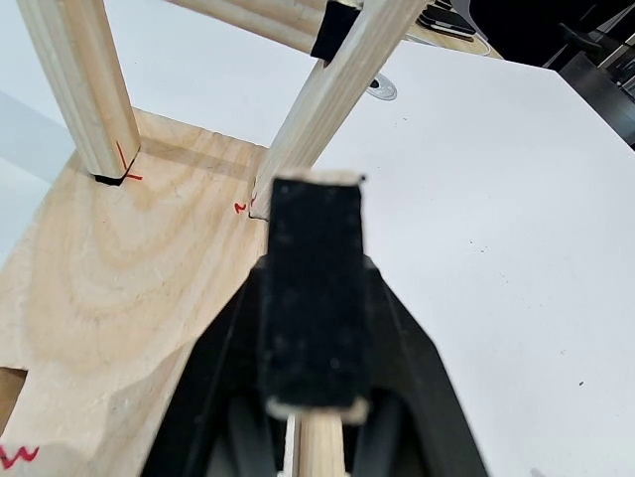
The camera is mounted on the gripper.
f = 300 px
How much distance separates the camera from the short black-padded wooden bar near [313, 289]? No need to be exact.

~6 centimetres.

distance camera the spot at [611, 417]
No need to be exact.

~25 centimetres.

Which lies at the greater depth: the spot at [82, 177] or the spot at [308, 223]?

The spot at [82, 177].

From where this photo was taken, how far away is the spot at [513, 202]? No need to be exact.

~37 centimetres.

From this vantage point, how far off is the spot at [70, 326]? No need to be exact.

~13 centimetres.

